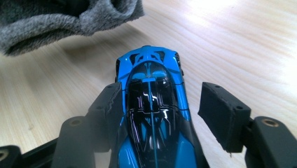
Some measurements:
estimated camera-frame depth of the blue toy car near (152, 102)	12.0 cm.
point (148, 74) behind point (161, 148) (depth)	4.0 cm.
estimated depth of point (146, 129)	11.1 cm.
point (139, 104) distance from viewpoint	12.1 cm.
